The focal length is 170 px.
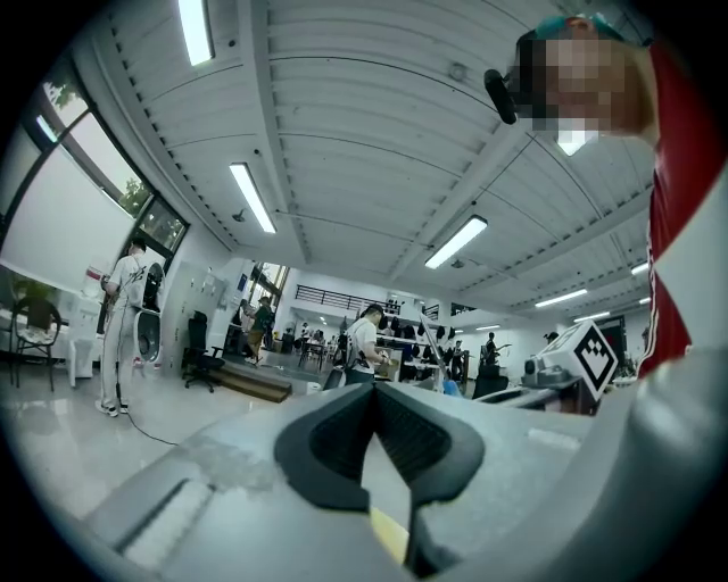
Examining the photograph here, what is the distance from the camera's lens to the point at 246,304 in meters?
4.202

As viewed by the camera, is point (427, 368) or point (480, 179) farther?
point (427, 368)

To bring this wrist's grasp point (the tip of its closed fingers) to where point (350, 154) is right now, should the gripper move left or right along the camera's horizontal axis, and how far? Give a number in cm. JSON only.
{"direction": "left", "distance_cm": 15.8}

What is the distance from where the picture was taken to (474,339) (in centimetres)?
542.1

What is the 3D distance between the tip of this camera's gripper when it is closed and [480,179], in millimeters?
1800

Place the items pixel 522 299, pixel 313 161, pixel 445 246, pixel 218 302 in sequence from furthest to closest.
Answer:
pixel 522 299, pixel 218 302, pixel 445 246, pixel 313 161

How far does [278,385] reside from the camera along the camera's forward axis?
2632 mm

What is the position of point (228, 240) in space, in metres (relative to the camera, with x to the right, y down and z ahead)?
(-3.042, -1.153, 3.087)

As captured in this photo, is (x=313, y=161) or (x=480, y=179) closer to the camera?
(x=480, y=179)

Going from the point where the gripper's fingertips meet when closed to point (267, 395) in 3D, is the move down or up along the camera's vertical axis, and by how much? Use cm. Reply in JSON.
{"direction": "down", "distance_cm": 159.7}

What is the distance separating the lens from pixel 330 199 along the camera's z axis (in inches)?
78.69

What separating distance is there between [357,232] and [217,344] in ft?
11.323

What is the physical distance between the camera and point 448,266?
301.4 cm

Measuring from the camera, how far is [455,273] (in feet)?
10.535

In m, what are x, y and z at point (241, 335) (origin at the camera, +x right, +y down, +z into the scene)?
(-3.195, 1.109, 3.765)

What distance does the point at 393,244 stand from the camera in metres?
2.724

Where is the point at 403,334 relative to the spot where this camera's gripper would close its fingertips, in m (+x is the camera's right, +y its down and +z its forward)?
(0.669, 0.727, 2.977)

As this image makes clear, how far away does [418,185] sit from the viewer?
1.612 m

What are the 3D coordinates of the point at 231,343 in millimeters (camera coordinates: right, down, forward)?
(-3439, 1306, 3618)

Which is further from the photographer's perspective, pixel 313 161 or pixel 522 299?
pixel 522 299

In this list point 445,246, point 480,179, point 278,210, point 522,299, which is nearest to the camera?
point 480,179

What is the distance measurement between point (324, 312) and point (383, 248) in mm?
2503

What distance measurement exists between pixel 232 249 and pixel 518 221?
5.260 metres

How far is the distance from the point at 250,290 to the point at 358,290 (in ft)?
10.927

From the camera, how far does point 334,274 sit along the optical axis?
3659 millimetres

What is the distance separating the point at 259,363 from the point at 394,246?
12.879 feet

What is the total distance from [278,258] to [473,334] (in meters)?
6.543
